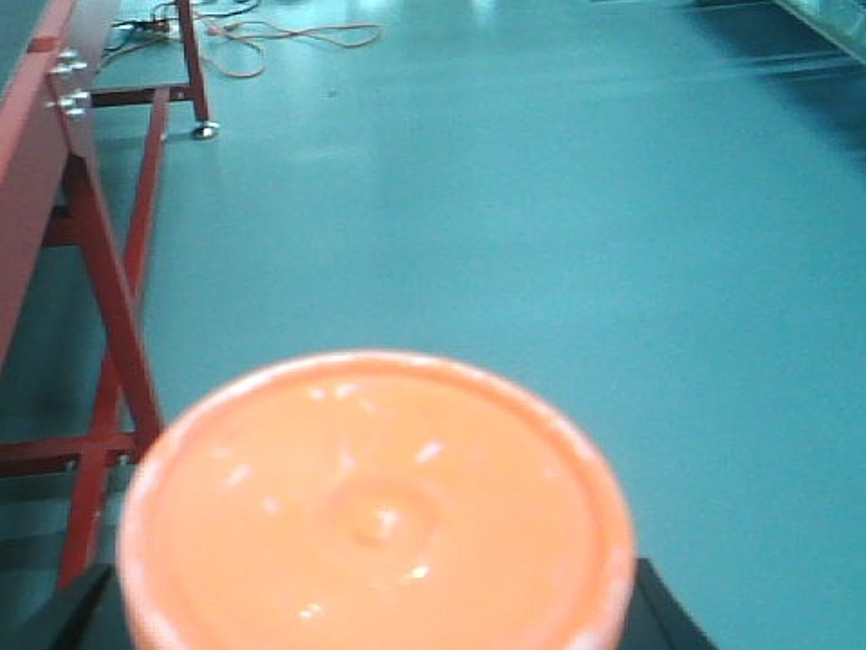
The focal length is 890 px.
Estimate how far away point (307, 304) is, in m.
1.851
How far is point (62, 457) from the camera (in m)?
1.359
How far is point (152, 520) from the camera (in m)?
0.091
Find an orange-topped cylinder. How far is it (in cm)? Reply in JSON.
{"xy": [381, 549], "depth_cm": 8.9}
